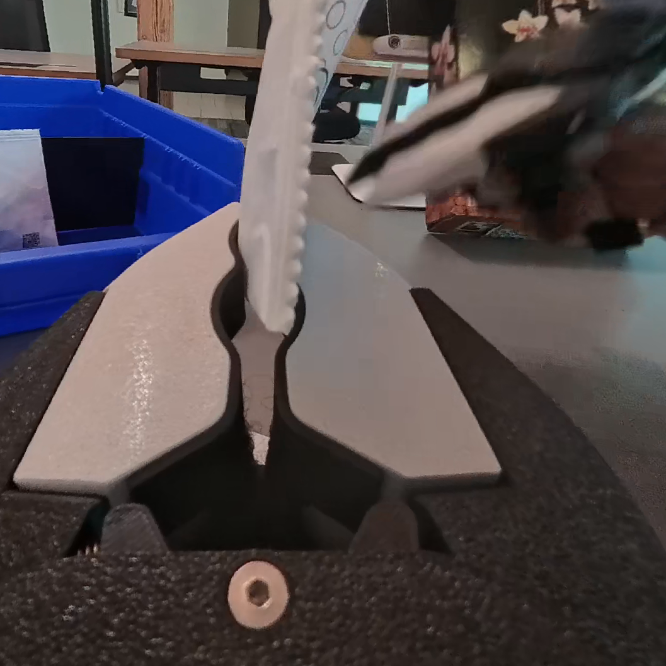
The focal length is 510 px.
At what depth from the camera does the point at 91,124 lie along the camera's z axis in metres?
0.443

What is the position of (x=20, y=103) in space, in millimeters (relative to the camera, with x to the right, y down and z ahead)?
(-286, -210, 401)

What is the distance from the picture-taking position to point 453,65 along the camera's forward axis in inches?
16.59

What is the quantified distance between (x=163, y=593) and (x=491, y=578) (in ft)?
0.107

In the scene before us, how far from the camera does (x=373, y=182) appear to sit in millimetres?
238

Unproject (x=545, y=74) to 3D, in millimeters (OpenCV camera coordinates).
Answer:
(96, -119, 230)

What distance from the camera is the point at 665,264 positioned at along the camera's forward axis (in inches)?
19.01

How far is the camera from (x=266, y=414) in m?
0.242

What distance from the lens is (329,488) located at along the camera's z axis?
7.6 centimetres

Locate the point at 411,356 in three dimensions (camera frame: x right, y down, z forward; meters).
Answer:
(0.012, 0.003, 0.086)

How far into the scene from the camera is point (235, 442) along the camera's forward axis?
0.255ft

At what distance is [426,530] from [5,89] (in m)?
0.502

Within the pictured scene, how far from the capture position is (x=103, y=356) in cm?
7.9

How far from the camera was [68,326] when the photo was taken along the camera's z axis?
0.274 ft

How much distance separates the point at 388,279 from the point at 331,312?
0.62 inches
